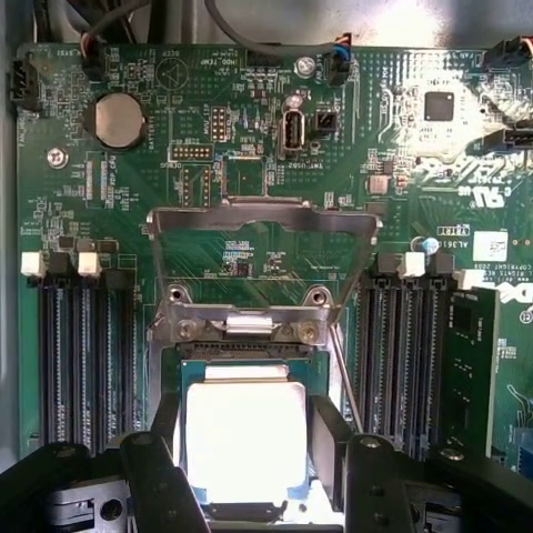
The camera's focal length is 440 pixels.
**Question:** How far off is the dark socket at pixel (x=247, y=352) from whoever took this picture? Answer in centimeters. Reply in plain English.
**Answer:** The dark socket at pixel (x=247, y=352) lies at roughly 16.5cm from the camera.

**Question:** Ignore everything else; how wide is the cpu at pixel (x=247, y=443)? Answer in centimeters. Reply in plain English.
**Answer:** The width of the cpu at pixel (x=247, y=443) is 3.8cm.

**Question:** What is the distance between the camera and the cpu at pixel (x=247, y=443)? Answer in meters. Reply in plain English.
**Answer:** The cpu at pixel (x=247, y=443) sits 0.137m from the camera.

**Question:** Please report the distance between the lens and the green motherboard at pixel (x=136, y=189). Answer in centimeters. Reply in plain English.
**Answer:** In camera coordinates, the green motherboard at pixel (x=136, y=189) has a depth of 17.0cm.

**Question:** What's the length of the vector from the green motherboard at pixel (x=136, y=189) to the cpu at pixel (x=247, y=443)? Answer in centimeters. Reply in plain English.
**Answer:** The green motherboard at pixel (x=136, y=189) and the cpu at pixel (x=247, y=443) sit about 10.1cm from each other.

